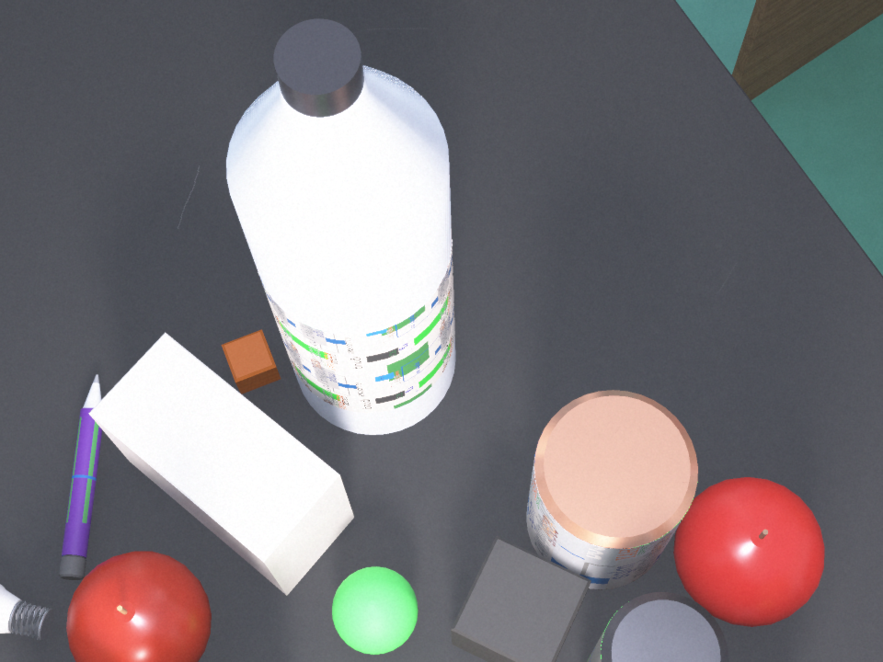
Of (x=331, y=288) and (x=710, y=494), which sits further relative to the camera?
(x=710, y=494)

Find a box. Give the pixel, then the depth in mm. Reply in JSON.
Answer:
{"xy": [225, 462], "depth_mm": 671}

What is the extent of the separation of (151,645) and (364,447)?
158mm

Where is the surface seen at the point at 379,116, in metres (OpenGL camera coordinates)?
(-0.023, 0.078, -0.520)

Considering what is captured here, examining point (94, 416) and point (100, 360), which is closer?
point (94, 416)

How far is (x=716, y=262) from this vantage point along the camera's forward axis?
2.615 ft

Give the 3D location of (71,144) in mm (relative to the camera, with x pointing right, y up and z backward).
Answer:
(-215, 108, -831)

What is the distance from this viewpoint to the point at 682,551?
696 millimetres

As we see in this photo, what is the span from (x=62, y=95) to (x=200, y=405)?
0.262 m

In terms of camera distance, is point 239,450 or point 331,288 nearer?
point 331,288

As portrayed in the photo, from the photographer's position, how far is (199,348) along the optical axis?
2.577 ft

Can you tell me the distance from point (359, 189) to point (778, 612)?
1.012ft

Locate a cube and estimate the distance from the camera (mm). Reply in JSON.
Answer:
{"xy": [251, 361], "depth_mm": 758}

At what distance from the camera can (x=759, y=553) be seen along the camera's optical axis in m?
0.673

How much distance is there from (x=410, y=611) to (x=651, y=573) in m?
0.129

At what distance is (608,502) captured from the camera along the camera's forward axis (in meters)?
0.639

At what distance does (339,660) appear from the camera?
2.379ft

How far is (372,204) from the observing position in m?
0.534

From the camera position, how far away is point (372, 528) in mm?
749
